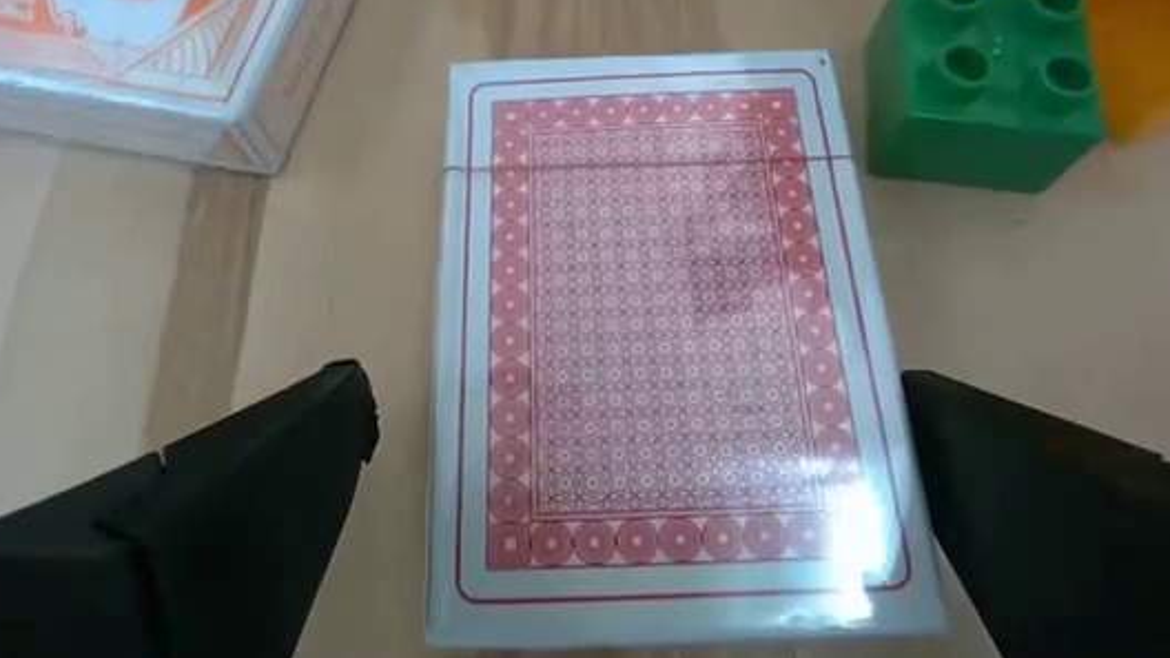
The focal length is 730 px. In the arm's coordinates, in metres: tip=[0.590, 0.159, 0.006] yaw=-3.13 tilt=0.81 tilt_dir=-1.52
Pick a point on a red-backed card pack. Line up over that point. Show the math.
Red-backed card pack: pixel (661, 340)
Spot straight below the gripper: (638, 396)
Error right in the image ≈ 0.004 m
Error up in the image ≈ 0.008 m
Image right, in the arm's axes = (cos(yaw), sin(yaw)) = (cos(-3.13), sin(-3.13)) = (-1.000, -0.012)
Image up, in the arm's axes = (-sin(yaw), cos(yaw)) = (0.012, -1.000)
Move = error right × image right + error up × image up = 0.004 × (-1.000, -0.012) + 0.008 × (0.012, -1.000) = (-0.004, -0.008) m
New position = tip + move = (0.590, 0.159) + (-0.004, -0.008) = (0.586, 0.151) m
Length of the move = √((-0.004)² + (-0.008)²) = 0.009 m
Already lined up (within 0.02 m)? 0.009 < 0.02, so yes
